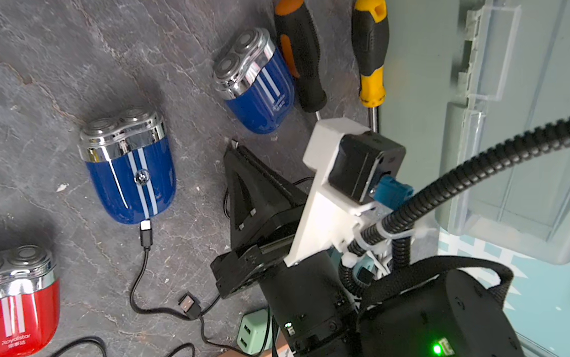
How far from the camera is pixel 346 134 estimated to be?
191 millimetres

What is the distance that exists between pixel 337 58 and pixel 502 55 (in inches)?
5.21

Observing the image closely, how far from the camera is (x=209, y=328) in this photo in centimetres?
35.5

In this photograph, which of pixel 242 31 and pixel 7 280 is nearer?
pixel 7 280

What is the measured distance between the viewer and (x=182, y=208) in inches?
11.00

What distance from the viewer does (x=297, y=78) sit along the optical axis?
0.30 meters

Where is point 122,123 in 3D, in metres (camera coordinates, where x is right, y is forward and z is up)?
(-0.102, 0.201, 0.032)

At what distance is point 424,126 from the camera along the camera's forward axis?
38.0cm

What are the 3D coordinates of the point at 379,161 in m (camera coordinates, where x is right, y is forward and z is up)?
(0.046, 0.182, 0.007)

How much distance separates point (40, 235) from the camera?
20.3 cm

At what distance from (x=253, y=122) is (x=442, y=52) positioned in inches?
7.07

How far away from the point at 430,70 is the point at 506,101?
0.07m

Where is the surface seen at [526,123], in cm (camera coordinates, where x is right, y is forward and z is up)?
(19.4, 31.4, 4.0)

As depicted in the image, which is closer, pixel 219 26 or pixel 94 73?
pixel 94 73

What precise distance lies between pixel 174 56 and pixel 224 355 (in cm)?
31.5

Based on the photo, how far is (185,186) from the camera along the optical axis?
275 millimetres

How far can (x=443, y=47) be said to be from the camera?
324 millimetres

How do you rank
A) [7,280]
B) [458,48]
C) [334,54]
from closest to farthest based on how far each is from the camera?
[7,280]
[458,48]
[334,54]

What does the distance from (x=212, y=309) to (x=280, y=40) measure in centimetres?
25.5

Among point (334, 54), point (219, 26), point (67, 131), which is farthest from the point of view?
point (334, 54)

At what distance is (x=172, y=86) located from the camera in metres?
0.24

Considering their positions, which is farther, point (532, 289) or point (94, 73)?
point (532, 289)

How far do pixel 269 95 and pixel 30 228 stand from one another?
189mm
